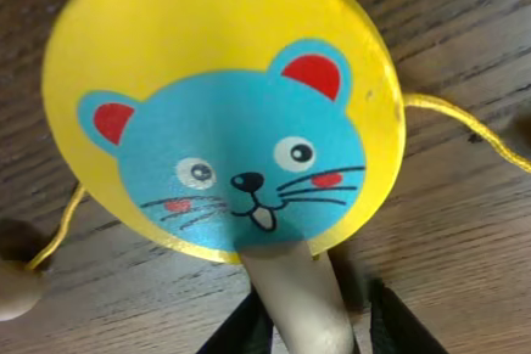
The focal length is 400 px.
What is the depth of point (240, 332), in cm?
7.0
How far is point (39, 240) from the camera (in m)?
0.083
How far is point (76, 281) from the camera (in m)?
0.093
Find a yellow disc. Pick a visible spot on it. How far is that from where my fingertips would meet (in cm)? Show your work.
Where the fingertips would meet: pixel (321, 308), depth ≈ 9.5 cm
Yellow disc: pixel (222, 95), depth ≈ 5.3 cm
Forward = object depth - fingertip depth = 5.3 - 9.5 = -4.2 cm
Right of the fingertips ≈ -1.3 cm
Down from the fingertips ≈ -4.4 cm
Straight-line distance = √(forward² + right² + down²) = √((-4.2)² + (-1.3)² + (-4.4)²) = 6.2 cm
